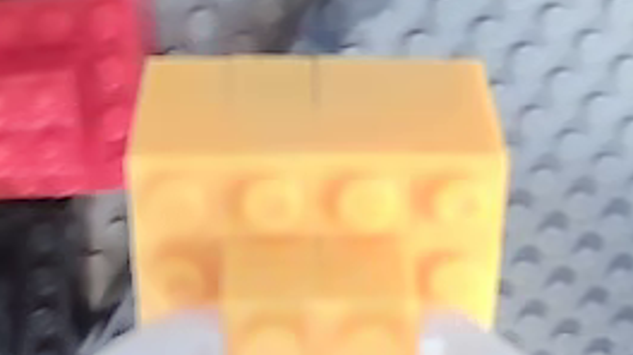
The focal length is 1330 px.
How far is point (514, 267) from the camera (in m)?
0.23
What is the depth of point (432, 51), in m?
0.22
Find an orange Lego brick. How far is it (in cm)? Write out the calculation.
Pixel: (312, 214)
Endpoints: (133, 251), (500, 258)
Size in pixels = sqrt((500 - 133)**2 + (258 - 251)**2) = 367 px
True size ~ 3.3 cm
Depth = focal length * true size / size in pixels = 1330 * 3.3 / 367 = 12.0 cm
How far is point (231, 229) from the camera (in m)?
0.12
